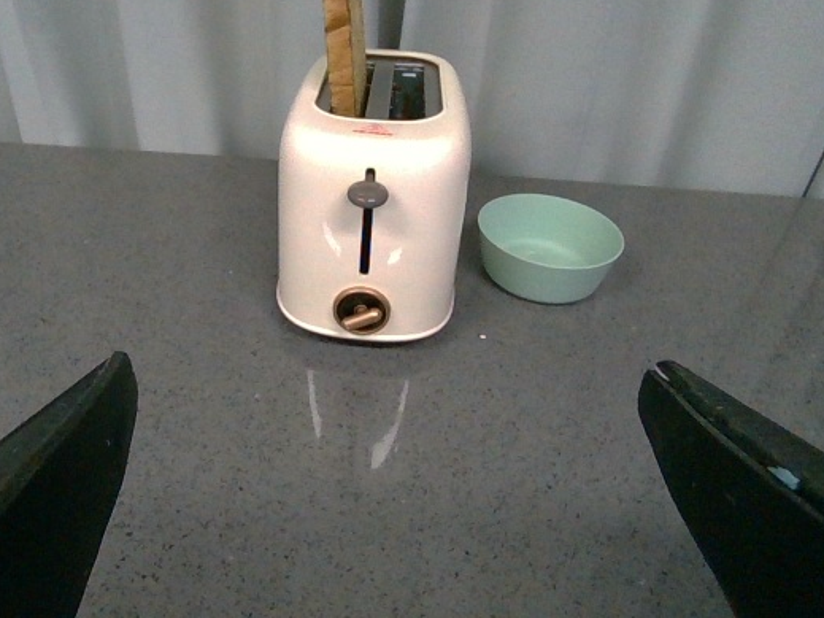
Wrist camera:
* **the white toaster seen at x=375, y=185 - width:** 11.9 cm.
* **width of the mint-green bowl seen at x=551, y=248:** 11.3 cm.
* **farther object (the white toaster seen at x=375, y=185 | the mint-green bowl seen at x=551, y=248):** The mint-green bowl.
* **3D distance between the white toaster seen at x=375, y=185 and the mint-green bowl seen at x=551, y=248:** 27.7 cm.
